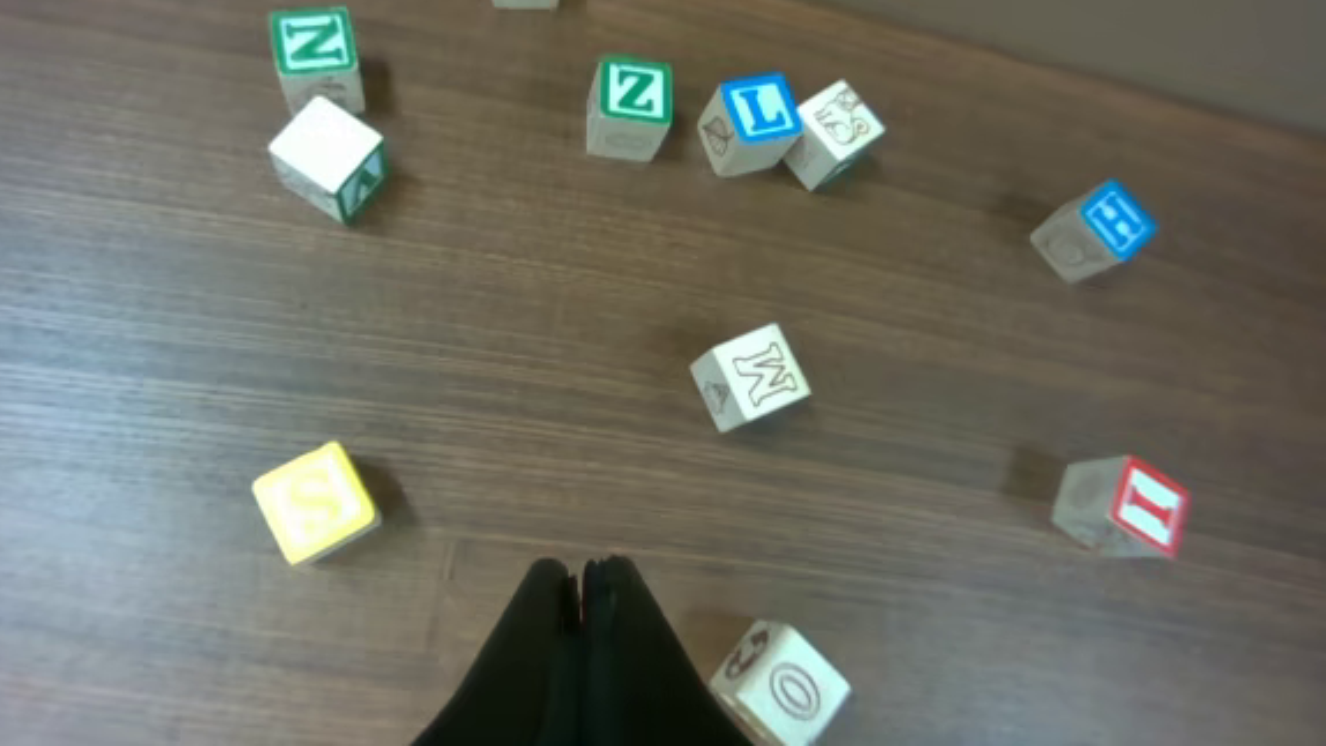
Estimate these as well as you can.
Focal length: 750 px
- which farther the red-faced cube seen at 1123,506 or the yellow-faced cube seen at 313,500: red-faced cube
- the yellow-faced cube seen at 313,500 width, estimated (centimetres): 3.1
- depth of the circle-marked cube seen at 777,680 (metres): 0.247
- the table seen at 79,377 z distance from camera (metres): 0.266
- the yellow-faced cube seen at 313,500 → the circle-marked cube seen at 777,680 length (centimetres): 16.3
